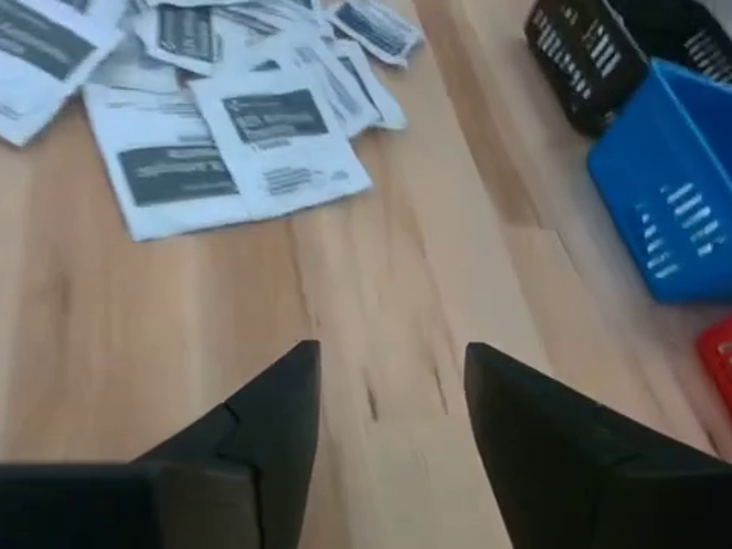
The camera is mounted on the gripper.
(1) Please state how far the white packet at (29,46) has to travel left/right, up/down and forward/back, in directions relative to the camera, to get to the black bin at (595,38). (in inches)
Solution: right: 9.3 inches / up: 2.3 inches / forward: 4.5 inches
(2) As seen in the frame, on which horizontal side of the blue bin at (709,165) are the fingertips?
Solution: left
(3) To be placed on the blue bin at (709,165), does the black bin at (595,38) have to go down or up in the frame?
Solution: down
